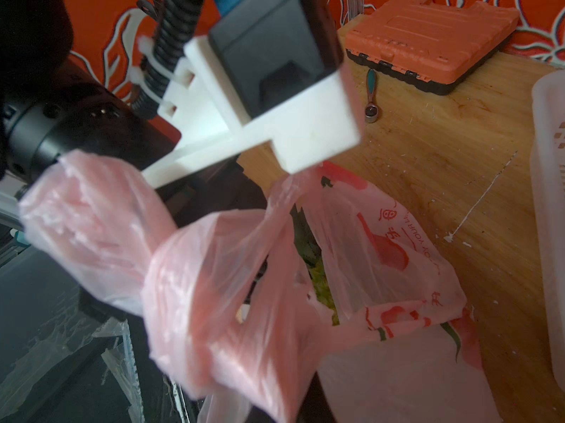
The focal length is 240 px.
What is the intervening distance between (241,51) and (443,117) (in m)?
0.476

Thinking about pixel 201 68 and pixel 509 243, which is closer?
pixel 201 68

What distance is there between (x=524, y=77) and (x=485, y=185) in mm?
237

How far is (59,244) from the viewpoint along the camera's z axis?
0.214 ft

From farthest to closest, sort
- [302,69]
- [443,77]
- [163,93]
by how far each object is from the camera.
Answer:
[443,77]
[163,93]
[302,69]

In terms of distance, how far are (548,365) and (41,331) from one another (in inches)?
30.11

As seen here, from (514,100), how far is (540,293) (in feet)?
1.008

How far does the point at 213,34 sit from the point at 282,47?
0.021 meters

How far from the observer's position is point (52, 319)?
475 mm

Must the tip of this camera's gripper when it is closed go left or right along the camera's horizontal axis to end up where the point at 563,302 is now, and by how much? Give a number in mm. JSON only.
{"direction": "right", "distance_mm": 211}

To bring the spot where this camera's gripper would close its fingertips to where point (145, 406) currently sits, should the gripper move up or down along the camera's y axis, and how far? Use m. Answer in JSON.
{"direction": "down", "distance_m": 0.204}

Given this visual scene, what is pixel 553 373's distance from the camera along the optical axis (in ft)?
0.755

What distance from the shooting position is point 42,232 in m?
0.065

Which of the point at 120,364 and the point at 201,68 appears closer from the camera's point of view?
the point at 201,68

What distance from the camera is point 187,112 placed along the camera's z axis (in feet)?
0.323

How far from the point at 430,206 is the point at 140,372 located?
0.490 metres

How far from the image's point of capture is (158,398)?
33.9cm

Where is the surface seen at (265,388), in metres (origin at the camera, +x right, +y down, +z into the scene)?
(-0.004, 0.042, 0.062)

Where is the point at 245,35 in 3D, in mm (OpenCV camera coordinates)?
(-9, -43, 61)

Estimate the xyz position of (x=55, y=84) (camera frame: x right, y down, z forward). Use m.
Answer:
(-0.106, -0.056, 0.114)

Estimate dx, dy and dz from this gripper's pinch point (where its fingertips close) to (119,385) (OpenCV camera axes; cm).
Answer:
(-24.7, 19.4, 27.1)

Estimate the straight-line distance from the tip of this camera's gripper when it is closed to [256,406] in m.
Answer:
0.037

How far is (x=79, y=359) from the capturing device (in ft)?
1.354

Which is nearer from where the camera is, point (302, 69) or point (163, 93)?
point (302, 69)

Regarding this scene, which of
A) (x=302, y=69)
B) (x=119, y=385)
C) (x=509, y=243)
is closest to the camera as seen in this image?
(x=302, y=69)

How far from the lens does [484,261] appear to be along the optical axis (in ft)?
0.955

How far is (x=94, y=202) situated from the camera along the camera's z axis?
67mm
